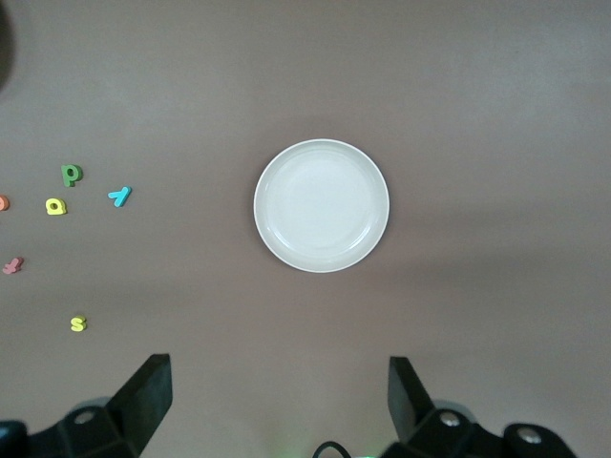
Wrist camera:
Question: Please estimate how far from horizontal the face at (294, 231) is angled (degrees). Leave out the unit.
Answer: 5

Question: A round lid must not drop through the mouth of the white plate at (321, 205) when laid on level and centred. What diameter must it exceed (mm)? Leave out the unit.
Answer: 186

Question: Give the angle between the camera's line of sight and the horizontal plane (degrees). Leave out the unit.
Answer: 77

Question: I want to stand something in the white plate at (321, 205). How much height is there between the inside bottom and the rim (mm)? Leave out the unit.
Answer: 16

